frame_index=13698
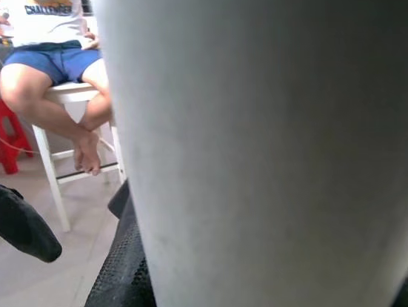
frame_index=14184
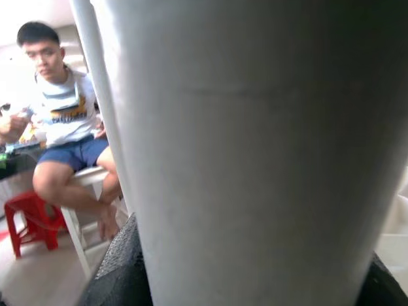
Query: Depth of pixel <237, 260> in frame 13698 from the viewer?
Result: ~60 mm
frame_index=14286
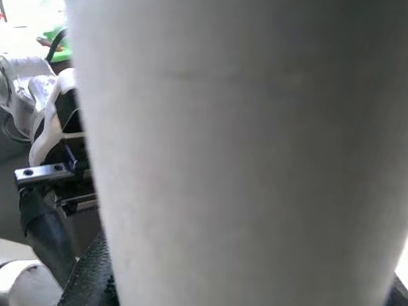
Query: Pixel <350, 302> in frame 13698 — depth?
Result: ~61 mm
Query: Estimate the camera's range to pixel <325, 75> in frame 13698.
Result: ~48 mm
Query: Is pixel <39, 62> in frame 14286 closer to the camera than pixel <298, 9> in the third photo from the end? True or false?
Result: false
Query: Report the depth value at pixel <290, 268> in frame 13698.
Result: ~59 mm
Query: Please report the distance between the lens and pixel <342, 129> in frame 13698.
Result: ~50 mm
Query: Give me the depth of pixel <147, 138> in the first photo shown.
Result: ~58 mm
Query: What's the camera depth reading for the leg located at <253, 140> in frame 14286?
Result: ~53 mm
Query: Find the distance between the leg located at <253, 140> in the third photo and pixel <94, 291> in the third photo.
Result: ~45 mm
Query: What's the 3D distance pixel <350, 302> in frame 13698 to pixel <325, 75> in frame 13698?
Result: ~47 mm
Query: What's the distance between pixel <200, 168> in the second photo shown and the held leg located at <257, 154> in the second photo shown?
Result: ~13 mm
